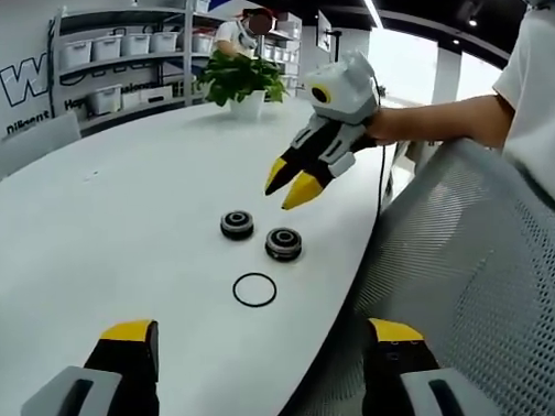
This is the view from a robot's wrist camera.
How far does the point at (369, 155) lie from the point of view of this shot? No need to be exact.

631mm

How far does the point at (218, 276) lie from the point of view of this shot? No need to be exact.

236mm

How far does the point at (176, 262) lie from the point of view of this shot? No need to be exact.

245mm

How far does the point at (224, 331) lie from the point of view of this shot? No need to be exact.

182mm

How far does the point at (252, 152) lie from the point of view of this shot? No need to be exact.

564mm

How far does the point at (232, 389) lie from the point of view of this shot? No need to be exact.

137mm

